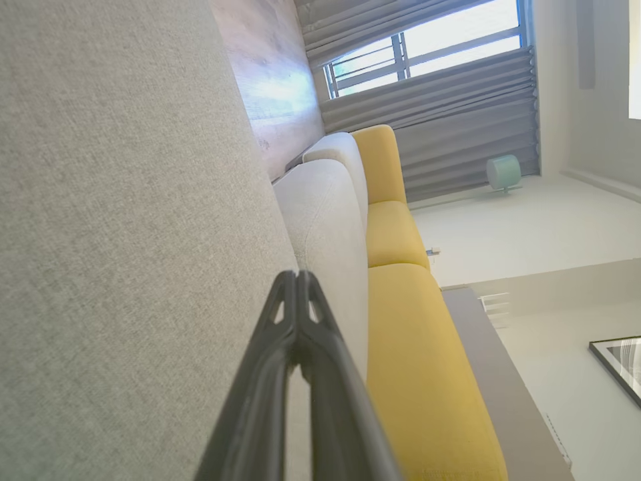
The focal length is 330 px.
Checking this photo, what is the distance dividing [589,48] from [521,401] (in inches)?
123.87

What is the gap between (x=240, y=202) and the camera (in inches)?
10.68

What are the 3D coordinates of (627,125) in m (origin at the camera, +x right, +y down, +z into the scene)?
(2.372, -0.891, 2.631)

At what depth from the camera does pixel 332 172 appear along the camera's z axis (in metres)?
1.30

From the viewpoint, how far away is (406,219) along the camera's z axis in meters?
2.38

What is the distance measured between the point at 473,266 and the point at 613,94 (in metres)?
1.98

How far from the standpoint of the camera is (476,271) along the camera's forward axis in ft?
6.84

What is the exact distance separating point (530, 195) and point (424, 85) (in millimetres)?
1453

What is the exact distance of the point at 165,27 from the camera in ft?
0.74

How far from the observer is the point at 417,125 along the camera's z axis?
3518mm

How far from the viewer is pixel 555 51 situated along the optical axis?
10.136ft

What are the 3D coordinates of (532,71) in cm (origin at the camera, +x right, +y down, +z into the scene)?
(201.2, -160.6, 325.8)

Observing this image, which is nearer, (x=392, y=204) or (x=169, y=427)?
(x=169, y=427)

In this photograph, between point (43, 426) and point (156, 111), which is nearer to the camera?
point (43, 426)

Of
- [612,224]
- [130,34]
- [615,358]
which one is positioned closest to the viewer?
[130,34]

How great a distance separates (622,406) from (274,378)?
1945 millimetres

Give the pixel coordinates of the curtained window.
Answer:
[428, 46]

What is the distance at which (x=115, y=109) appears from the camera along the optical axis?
0.16m
